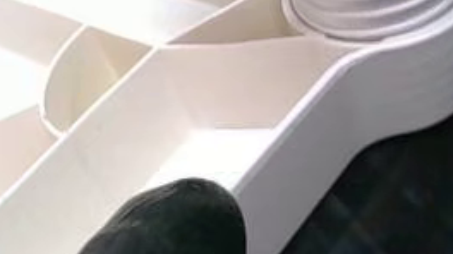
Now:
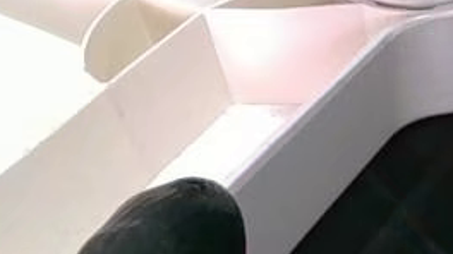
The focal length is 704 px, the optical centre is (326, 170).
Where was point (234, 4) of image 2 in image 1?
[188, 38]
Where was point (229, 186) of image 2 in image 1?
hidden
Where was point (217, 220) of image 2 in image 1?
on the gripper
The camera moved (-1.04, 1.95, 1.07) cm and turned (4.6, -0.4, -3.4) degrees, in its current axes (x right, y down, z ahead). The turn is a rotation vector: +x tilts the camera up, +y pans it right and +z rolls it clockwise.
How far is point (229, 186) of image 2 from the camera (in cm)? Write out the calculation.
Match in image 1: hidden, so can't triangulate
Estimated depth: about 13.7 cm
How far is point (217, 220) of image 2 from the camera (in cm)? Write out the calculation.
Match in image 1: it moves with the camera, so can't triangulate
Estimated depth: about 9.0 cm
